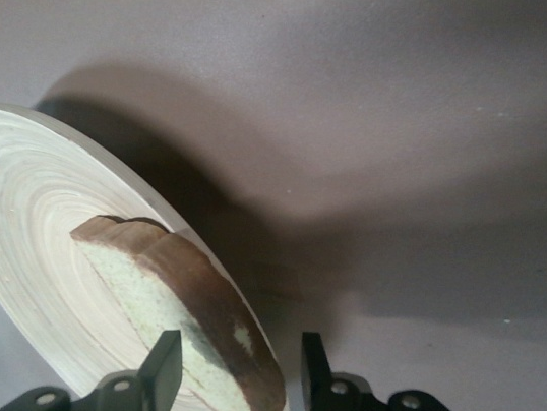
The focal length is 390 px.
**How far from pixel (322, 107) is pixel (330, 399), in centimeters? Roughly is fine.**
10 centimeters

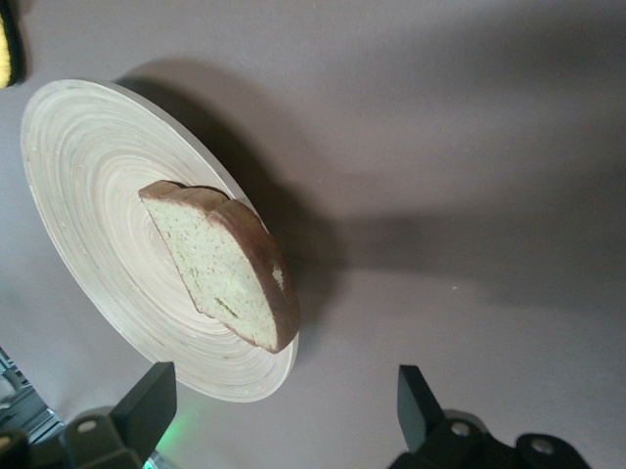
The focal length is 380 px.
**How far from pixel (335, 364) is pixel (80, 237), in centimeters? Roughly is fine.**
29 centimeters

